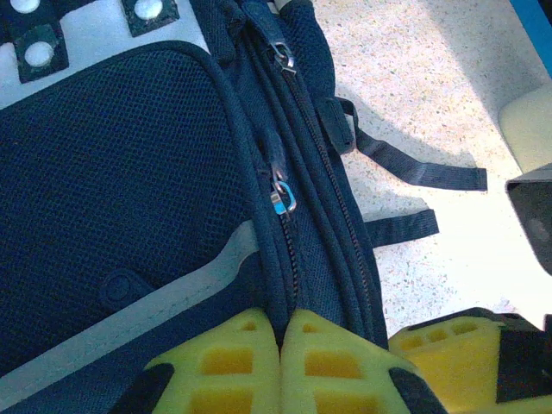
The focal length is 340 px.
Prompt: Estimate depth: the spot at 427,76. I need it in metres. Leave out the unit.
Response: 0.368

Prompt: Not the pixel distance, the real one: how far is the spot at 392,350 from the spot at 230,341? I need it in metres. Leave out the unit.
Response: 0.106

Prompt: Depth to the spot at 392,350, please. I need it in metres. Leave out the unit.
Response: 0.150

Prompt: is the spot at 230,341 more distant from the lens than the spot at 471,226
(Y/N)
Response: N

Prompt: From where this photo was taken, how far away is the spot at 225,239? I need it in metres. Leave out the unit.
Response: 0.117

Prompt: The spot at 468,341 — depth? I need it in metres. Leave out the unit.
Response: 0.137

Prompt: I'd like the distance from the camera to the spot at 270,257. I need it in metres. Leave out the unit.
Response: 0.093

